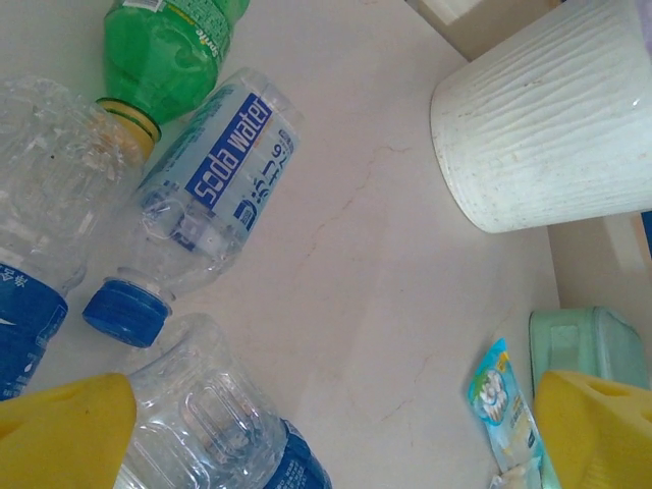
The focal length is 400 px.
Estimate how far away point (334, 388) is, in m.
0.29
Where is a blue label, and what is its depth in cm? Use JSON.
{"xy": [33, 310], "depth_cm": 13.2}
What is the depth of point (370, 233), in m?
0.36
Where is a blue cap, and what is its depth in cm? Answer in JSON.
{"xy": [123, 311], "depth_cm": 16.7}
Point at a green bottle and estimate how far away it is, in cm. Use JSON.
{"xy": [166, 46], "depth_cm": 19.3}
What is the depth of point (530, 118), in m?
0.39
